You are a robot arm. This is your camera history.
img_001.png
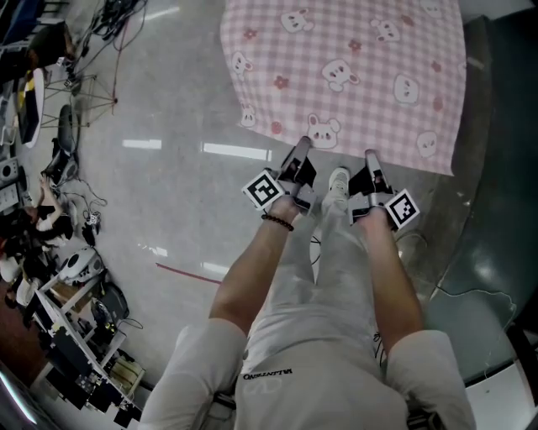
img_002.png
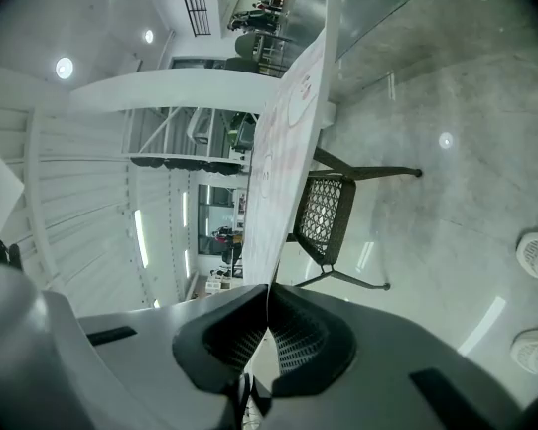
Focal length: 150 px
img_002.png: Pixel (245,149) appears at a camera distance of 1250 mm.
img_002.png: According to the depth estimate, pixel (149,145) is 1008 mm from the camera.
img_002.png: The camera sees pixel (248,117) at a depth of 1086 mm.
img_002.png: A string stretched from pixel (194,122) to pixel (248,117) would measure 449 mm.
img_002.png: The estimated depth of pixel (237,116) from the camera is 1122 mm.
